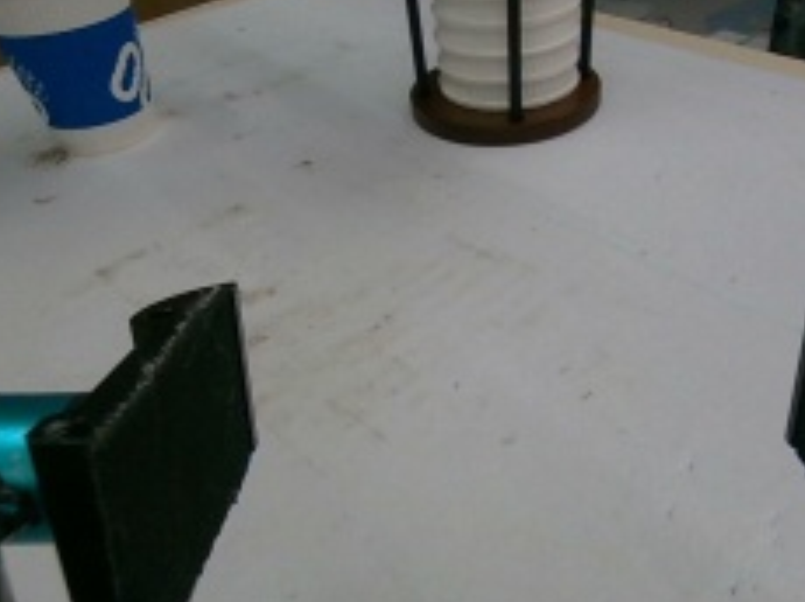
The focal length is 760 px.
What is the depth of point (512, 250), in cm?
32.3
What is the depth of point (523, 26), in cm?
37.1
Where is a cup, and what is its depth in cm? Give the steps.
Position in the image: (50, 1)
Opposite edges: (9, 65), (139, 36)
Size in the image = sqrt((139 - 9)**2 + (65 - 36)**2) = 133 px
Physical size ~ 6.7 cm
Distance = focal length * physical size / size in the image = 760 * 6.7 / 133 = 38.3 cm
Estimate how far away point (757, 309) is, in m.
0.281
